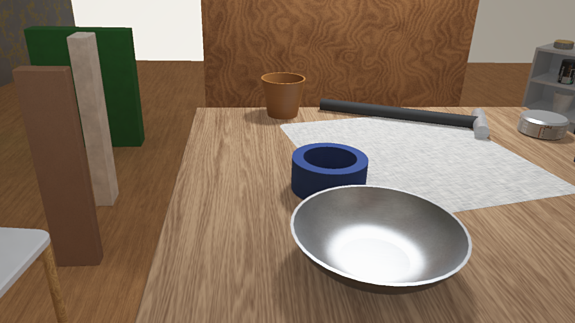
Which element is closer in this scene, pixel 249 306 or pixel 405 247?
pixel 249 306

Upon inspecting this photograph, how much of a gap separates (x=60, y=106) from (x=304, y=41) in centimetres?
88.1

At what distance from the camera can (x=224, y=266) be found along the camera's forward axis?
19.25 inches

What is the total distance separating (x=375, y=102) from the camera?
1357mm

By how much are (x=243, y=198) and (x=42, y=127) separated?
1.246 meters

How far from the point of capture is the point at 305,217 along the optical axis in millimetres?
522

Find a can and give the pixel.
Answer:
(543, 125)

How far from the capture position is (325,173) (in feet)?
1.939

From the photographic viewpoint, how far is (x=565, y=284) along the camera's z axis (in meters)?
0.477

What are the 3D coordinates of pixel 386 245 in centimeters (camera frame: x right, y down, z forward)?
(11.4, 9.7, 52.5)

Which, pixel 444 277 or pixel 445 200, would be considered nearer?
pixel 444 277

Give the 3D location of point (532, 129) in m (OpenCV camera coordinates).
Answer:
(0.460, -0.060, 0.852)

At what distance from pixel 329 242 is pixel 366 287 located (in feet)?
0.380

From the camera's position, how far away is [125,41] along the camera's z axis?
2.644 m

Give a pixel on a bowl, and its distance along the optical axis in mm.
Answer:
(380, 238), 537 mm

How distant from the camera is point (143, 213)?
2208mm

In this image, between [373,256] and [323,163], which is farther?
[323,163]

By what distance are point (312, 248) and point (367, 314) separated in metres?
0.095

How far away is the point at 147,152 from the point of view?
9.377 ft

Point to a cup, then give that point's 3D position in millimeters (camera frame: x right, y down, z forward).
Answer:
(282, 94), at (-9, -130, 884)
